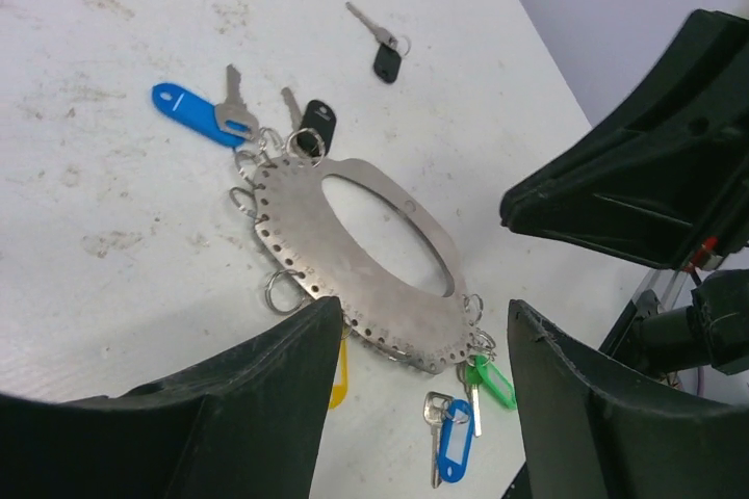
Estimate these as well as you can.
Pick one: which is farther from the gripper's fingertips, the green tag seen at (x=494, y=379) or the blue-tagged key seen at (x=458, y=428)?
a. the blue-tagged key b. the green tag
b
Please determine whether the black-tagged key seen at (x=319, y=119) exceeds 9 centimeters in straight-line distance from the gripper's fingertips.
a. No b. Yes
b
